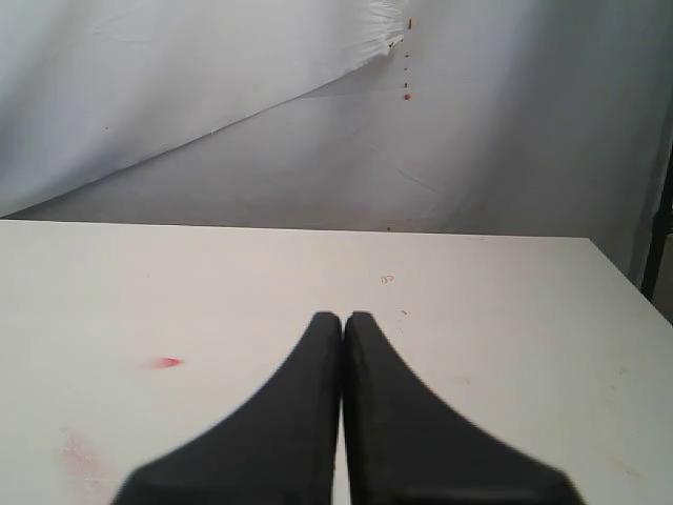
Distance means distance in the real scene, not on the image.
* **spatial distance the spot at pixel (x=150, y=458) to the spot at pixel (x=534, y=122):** 727 mm
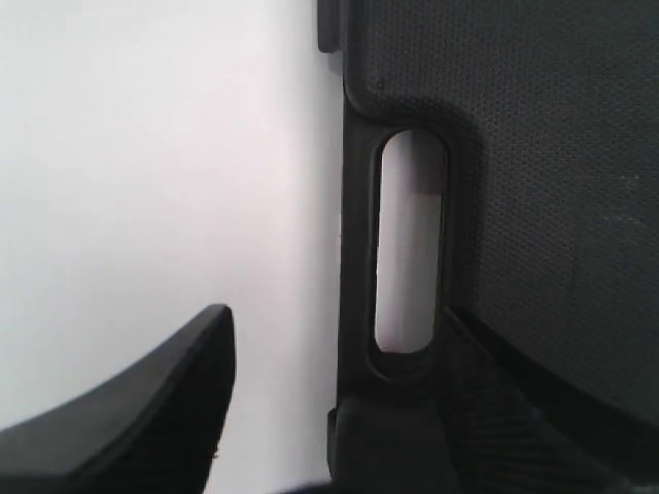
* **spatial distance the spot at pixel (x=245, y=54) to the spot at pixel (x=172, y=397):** 177 mm
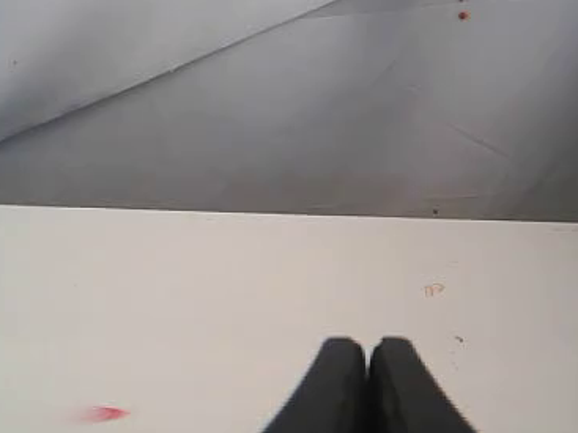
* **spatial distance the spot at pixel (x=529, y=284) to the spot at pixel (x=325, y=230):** 181 mm
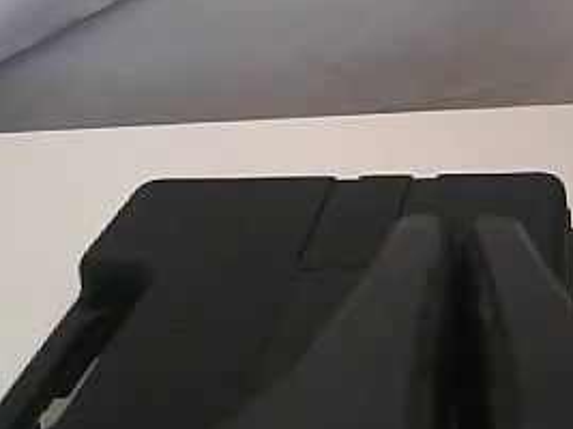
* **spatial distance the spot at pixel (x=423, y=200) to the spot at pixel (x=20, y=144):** 350 mm
